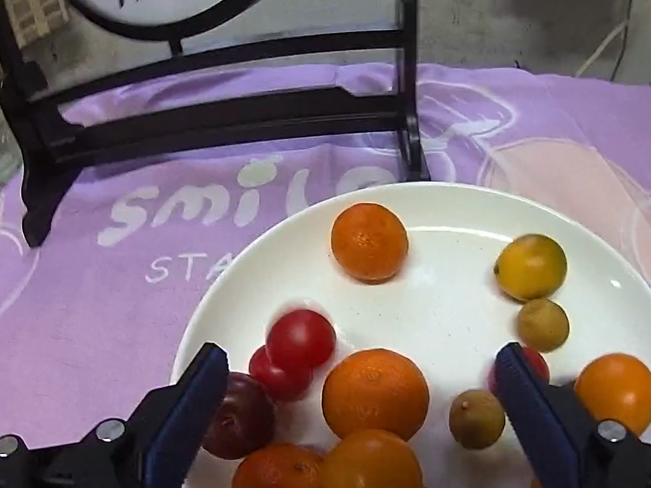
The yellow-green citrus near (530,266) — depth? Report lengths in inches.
7.9 in
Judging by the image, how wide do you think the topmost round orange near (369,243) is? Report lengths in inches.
1.8 in
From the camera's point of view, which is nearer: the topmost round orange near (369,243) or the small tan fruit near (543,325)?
the small tan fruit
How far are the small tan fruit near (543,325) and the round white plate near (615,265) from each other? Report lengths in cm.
6.8 cm
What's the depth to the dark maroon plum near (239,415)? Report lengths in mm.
143 mm
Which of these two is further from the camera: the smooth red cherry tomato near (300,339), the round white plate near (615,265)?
the round white plate
